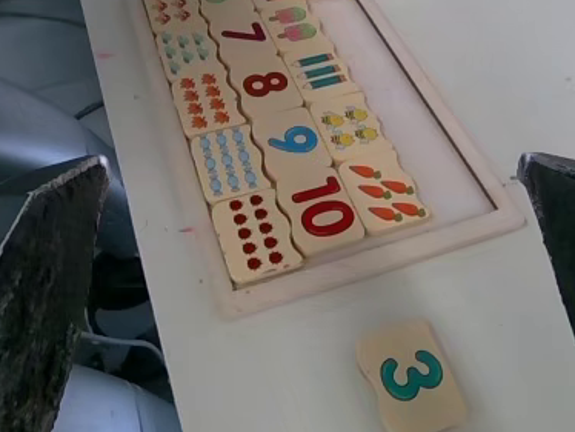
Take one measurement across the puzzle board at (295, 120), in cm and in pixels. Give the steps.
Real span ~ 13.0 cm
Opposite edges: (168, 159), (427, 80)
Span in the image = sqrt((427 - 168)**2 + (159 - 80)**2) = 271 px
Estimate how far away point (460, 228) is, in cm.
24.1
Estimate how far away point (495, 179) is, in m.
0.257
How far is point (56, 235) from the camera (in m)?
0.082
